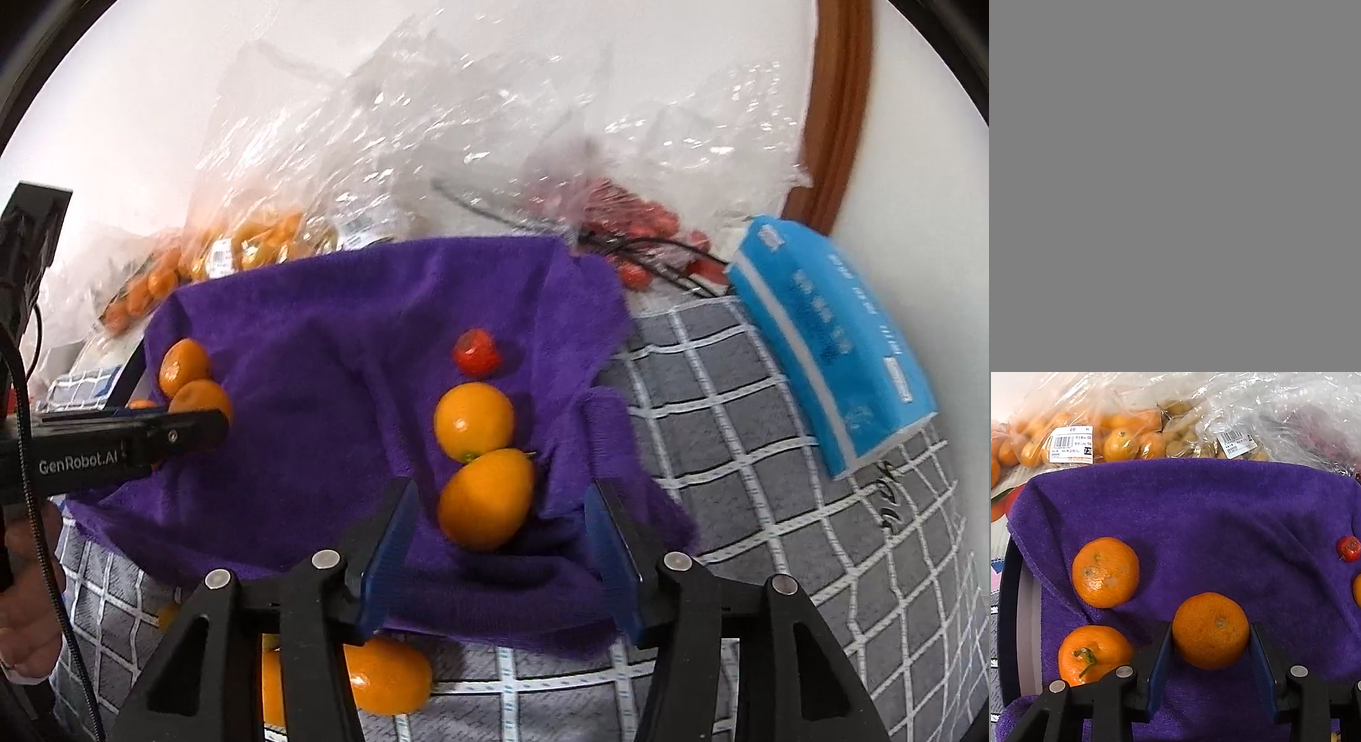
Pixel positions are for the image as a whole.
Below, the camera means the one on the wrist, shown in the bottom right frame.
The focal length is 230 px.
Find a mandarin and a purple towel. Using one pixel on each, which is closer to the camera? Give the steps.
Mandarin: at (1211, 630), depth ≈ 9.9 cm
Purple towel: at (1215, 520), depth ≈ 17.7 cm
Comparison: 9.9 < 17.7
Closer: mandarin
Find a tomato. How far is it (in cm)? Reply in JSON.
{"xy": [1349, 548], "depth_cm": 17.9}
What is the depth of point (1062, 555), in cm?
13.3
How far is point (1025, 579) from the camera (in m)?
0.115
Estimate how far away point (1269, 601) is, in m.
0.158
